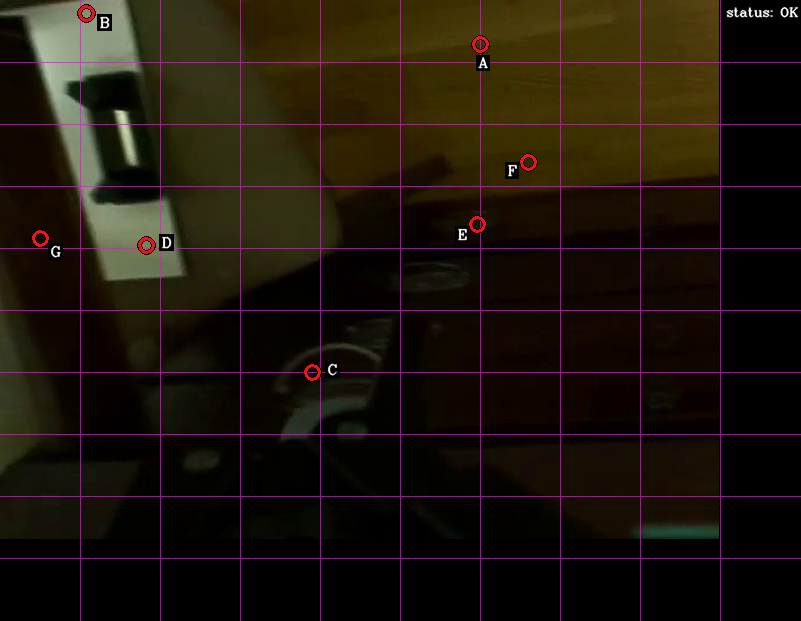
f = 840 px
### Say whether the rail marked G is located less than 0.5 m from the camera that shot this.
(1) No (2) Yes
1

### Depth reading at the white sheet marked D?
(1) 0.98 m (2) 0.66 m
1

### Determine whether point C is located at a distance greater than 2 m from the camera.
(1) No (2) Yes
1

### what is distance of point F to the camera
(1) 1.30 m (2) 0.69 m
1

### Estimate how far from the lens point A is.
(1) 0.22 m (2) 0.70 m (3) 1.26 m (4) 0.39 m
3

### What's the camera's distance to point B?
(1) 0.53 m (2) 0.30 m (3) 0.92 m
3

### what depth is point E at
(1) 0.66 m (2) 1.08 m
2

